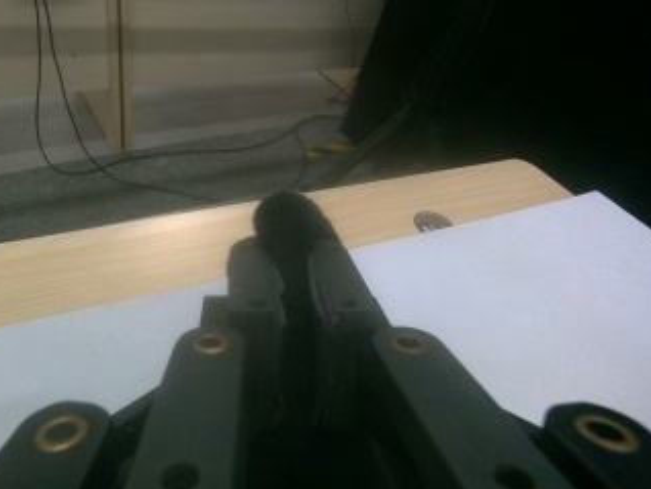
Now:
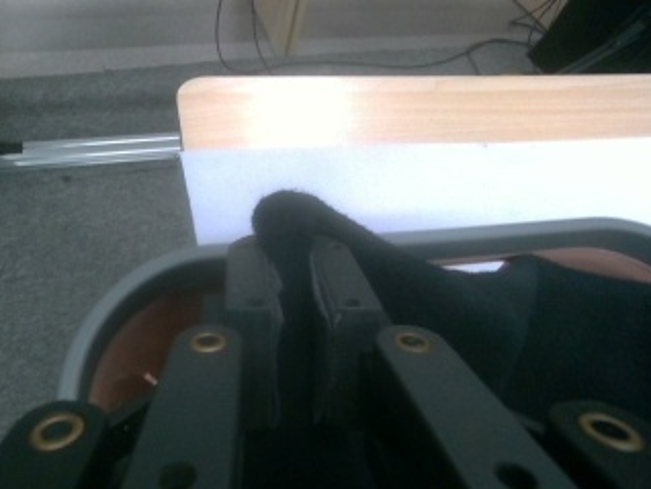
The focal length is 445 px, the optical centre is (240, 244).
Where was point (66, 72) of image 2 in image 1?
out of view
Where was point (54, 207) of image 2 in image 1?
out of view
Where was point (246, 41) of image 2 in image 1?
[83, 142]
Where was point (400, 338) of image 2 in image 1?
on the gripper
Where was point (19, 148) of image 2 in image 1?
out of view
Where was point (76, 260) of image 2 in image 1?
out of view
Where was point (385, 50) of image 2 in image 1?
[220, 135]
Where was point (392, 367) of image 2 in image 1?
on the gripper
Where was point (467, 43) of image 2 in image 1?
[293, 122]
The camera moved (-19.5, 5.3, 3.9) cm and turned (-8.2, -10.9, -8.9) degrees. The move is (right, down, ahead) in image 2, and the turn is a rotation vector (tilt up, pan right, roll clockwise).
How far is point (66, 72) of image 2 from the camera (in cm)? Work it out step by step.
Same point in image 1: out of view, so can't triangulate
Estimated depth ≈ 129.9 cm
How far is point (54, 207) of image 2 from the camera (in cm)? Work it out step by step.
Same point in image 1: out of view, so can't triangulate
Estimated depth ≈ 102.6 cm
